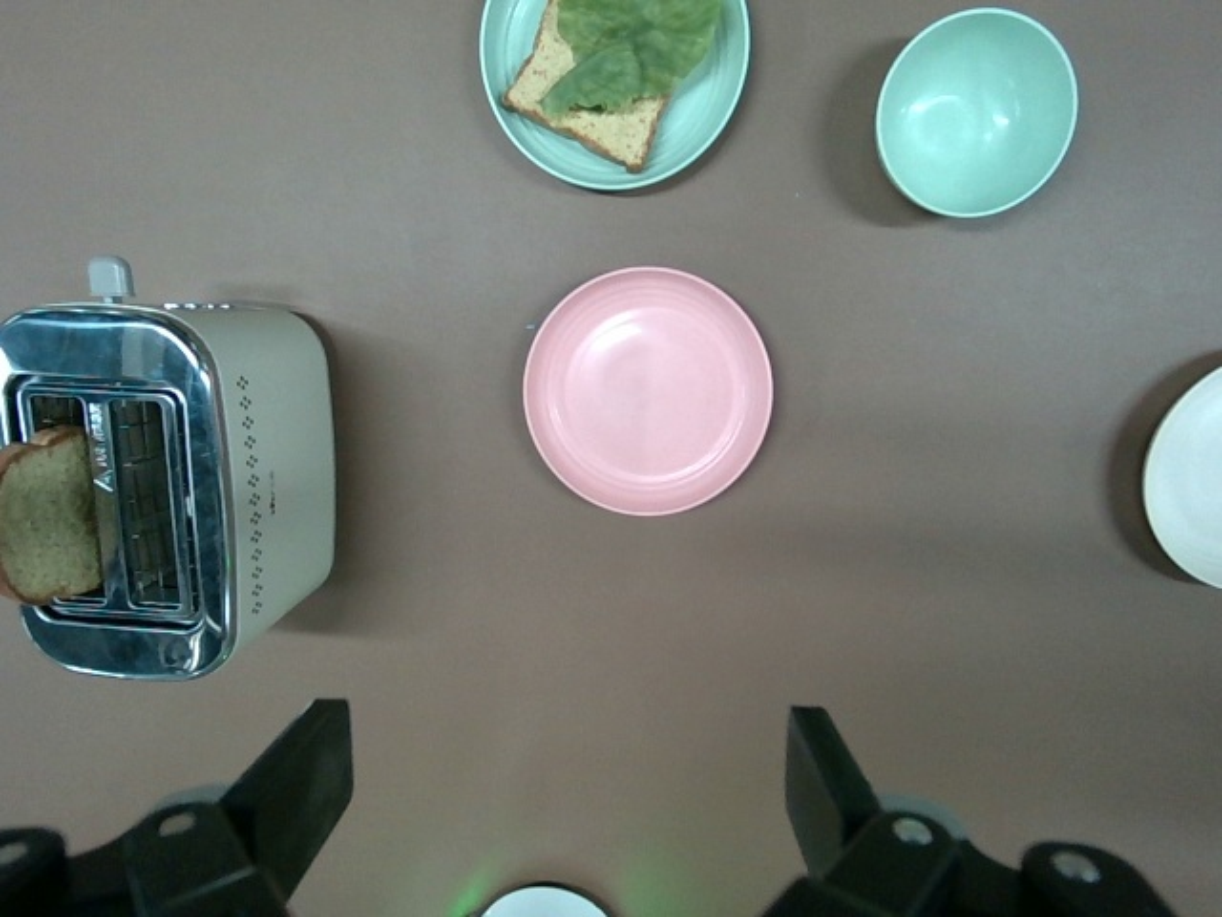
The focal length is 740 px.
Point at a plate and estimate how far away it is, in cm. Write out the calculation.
Pixel: (646, 390)
Endpoints: (524, 391), (772, 391)
Size in the image = 772 - 524 = 248 px
Physical size ≈ 20.1 cm
Distance from the camera = focal length * physical size / size in the image = 740 * 20.1 / 248 = 60.0 cm
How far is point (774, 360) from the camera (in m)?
0.599
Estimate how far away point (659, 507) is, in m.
0.618
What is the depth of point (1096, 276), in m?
0.567
